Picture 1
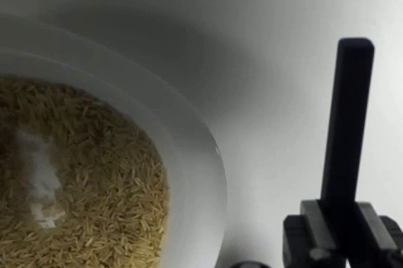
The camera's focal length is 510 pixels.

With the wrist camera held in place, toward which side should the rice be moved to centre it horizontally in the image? Right
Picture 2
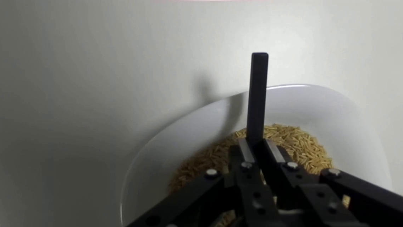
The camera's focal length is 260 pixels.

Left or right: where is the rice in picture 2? Right
